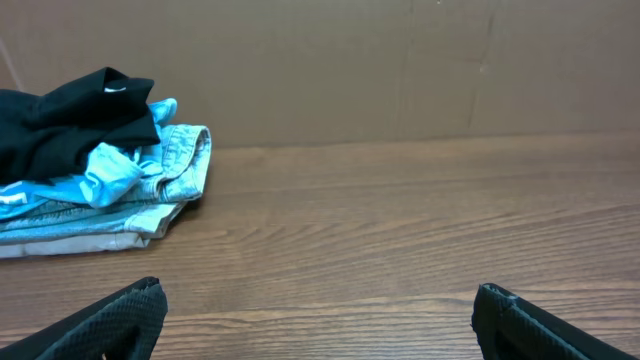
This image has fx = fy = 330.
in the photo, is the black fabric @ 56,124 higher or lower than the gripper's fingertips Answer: In the photo, the black fabric @ 56,124 appears higher than the gripper's fingertips.
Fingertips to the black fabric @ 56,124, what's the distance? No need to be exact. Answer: Estimated at 40 centimetres.
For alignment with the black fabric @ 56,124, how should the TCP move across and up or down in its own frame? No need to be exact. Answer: You'd move 29 centimetres left and 3 centimetres down.
